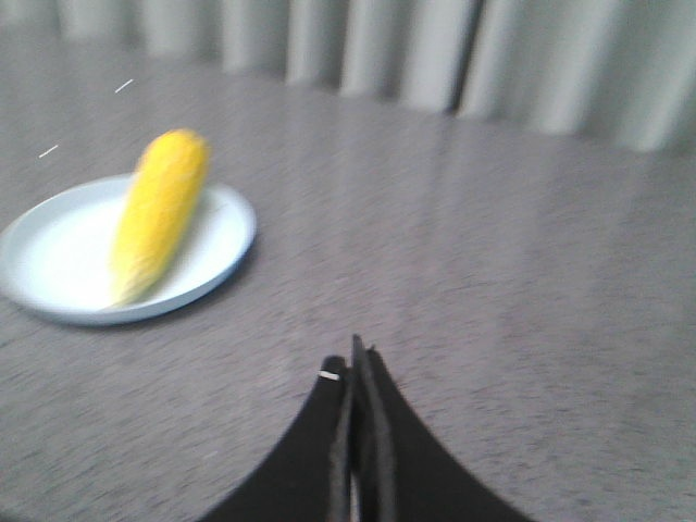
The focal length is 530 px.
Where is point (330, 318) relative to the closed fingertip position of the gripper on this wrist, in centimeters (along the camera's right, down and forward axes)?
(-1.4, 1.9, 27.4)

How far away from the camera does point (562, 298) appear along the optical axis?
0.430m

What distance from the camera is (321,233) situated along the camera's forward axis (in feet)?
1.586

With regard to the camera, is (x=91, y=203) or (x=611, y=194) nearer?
(x=91, y=203)

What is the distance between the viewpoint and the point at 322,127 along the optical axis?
68.2 centimetres

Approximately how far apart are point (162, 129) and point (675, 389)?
0.567 metres

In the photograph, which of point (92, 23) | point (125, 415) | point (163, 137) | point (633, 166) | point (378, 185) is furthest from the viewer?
point (92, 23)

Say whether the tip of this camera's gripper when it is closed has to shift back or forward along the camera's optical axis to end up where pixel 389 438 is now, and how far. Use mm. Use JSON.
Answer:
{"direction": "back", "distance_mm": 37}

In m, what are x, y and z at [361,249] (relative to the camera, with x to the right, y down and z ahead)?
(0.015, 0.001, 0.467)

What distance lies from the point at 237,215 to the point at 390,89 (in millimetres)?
416

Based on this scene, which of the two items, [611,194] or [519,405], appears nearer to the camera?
[519,405]

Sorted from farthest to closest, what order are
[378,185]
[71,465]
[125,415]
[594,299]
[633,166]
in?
[633,166] → [378,185] → [594,299] → [125,415] → [71,465]

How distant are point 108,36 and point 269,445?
0.813 metres

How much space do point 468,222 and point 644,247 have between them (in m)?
0.163

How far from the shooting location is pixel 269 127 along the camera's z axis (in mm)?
670

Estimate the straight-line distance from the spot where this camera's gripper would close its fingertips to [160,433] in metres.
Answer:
0.227

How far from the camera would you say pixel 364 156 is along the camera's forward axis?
624mm

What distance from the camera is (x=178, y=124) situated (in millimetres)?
654

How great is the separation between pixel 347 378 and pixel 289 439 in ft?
0.072

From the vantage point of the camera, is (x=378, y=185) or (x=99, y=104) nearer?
(x=378, y=185)

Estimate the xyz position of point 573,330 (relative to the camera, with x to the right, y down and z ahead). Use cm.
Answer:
(17.0, 6.1, 40.0)

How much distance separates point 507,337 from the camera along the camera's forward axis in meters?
0.388

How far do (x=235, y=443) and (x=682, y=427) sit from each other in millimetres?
271

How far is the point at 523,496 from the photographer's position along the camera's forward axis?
0.288 meters

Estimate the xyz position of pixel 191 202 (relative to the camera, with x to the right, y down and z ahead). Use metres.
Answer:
(-0.127, -0.038, 0.445)

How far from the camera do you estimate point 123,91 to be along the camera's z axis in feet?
2.367

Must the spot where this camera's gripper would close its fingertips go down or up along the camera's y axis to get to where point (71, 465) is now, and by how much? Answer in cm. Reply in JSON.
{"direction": "down", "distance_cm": 8.2}
